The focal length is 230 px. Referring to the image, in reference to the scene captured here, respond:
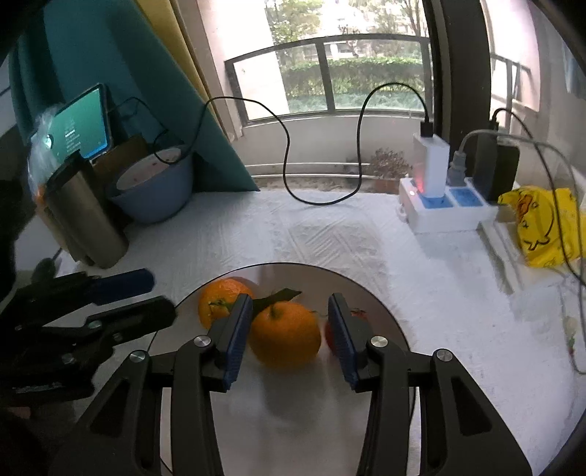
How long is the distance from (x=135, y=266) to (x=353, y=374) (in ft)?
0.957

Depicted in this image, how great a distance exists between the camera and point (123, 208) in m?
0.264

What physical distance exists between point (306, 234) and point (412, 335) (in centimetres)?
14.3

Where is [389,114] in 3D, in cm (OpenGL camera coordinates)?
(72.2, 89.6, -133.7)

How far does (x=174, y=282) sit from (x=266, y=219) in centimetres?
12.7

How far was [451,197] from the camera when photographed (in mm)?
187

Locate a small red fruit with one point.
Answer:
(329, 331)

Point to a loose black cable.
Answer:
[359,153]

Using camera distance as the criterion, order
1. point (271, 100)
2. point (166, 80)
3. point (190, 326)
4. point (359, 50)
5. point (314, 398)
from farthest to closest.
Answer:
1. point (271, 100)
2. point (359, 50)
3. point (166, 80)
4. point (190, 326)
5. point (314, 398)

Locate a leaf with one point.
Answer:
[228,304]

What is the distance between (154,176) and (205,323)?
0.698 ft

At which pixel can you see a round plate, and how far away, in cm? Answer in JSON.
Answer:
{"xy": [367, 296], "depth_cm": 13.3}

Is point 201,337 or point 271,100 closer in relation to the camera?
point 201,337

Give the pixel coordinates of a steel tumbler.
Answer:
[85, 216]

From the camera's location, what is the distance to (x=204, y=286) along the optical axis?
168 millimetres

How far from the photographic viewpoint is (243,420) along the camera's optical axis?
108 millimetres

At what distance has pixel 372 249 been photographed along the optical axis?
20.1 centimetres

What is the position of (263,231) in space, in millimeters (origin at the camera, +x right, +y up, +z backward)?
(-29, 8, -250)

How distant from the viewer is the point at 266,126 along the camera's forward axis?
1.652 meters

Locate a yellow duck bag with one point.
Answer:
(538, 223)

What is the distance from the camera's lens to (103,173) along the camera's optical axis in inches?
10.29

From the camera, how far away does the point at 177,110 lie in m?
0.237

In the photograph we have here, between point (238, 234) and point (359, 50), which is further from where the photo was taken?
point (359, 50)
